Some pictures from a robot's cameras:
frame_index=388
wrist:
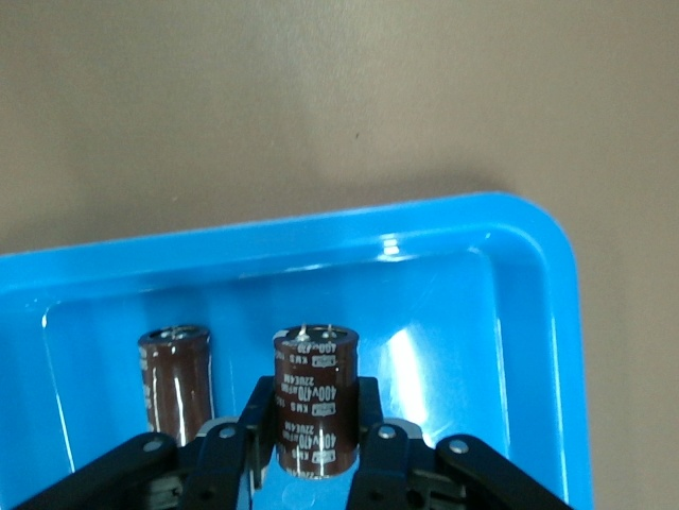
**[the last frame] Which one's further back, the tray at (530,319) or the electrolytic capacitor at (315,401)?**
tray

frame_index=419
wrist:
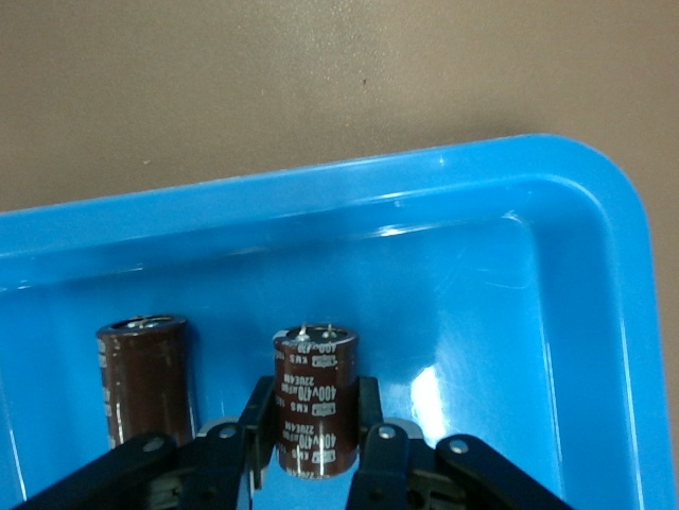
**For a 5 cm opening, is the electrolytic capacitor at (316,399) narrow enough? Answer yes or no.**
Yes.

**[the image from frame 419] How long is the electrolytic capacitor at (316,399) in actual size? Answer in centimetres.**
5.0

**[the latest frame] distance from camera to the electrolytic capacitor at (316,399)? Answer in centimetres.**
13.2

